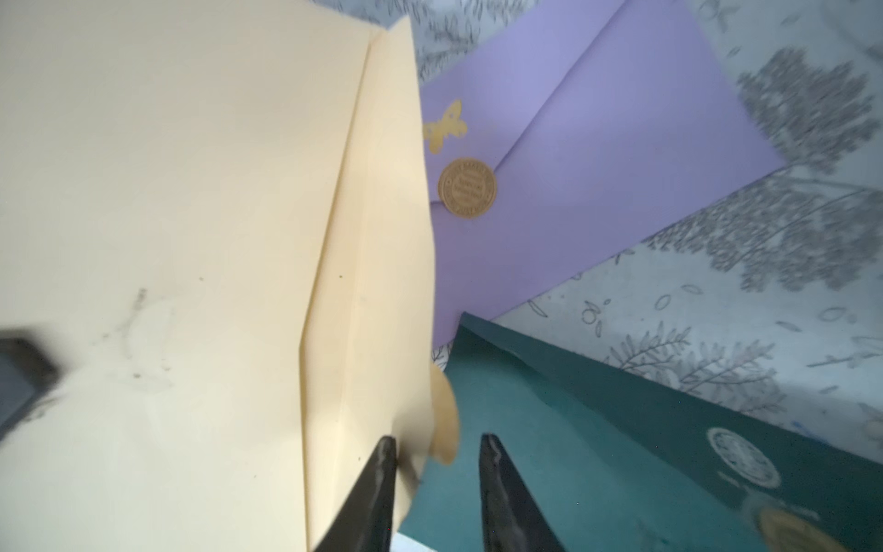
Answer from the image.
Question: What would you say the width of the gold seal at column 467, row 182 is?
Answer: 1.0 inches

Question: Checking: how far is the dark green envelope at column 648, row 470 from the purple envelope at column 593, row 102?
Answer: 5.9 inches

